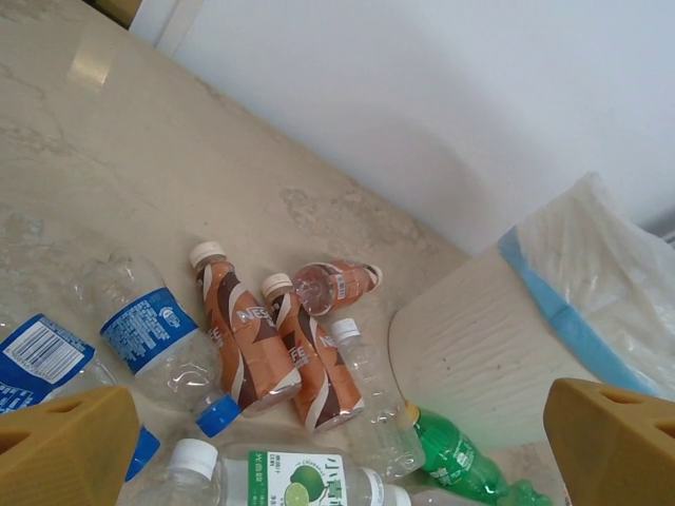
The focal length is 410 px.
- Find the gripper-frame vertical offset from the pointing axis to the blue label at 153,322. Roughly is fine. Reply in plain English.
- For the arm to point straight at the blue label at 153,322, its up/down shift in the end effector's frame is 4 in down.
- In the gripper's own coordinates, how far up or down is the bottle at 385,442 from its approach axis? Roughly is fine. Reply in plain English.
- The up/down offset of the bottle at 385,442 from the tool axis, in the gripper's own frame, is 10 in down.
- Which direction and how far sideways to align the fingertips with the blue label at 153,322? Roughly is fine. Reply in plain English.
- Laterally, the blue label at 153,322 lies away from the gripper tips by 5 in to the left.
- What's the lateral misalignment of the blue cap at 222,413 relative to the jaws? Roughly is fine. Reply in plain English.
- Compared with the fingertips, the blue cap at 222,413 sits off to the side by 3 in to the left.
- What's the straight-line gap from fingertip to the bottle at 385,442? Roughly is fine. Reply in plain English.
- The straight-line distance between the gripper tips and the bottle at 385,442 is 13 in.
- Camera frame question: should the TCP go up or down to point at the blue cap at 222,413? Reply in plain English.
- Seen from the hand camera, aiming at the blue cap at 222,413 calls for a shift down.
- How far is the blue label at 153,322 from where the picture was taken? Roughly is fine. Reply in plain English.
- The blue label at 153,322 has a depth from the camera of 12 in.
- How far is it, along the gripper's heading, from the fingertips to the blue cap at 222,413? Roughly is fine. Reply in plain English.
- Projected onto the approach axis, the distance from the fingertips to the blue cap at 222,413 comes to 6 in.
